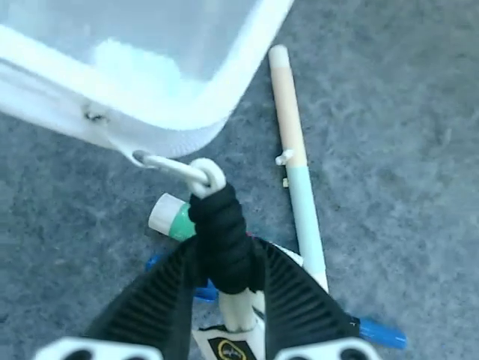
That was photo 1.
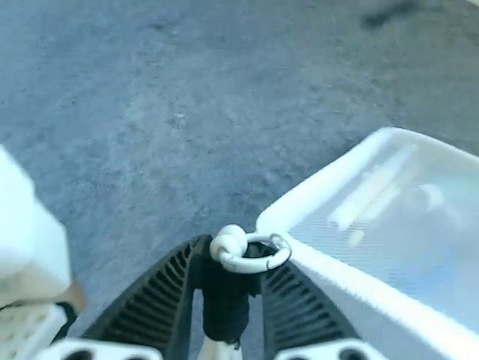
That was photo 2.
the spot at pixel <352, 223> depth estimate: 23.7 centimeters
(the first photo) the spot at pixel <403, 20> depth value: 21.0 centimeters
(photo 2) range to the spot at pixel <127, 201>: 24.3 centimeters
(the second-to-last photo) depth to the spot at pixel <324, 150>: 19.5 centimeters
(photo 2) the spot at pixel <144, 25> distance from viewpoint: 36.9 centimeters
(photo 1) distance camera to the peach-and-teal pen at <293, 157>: 18.4 centimeters
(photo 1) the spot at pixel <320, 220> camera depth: 18.8 centimeters
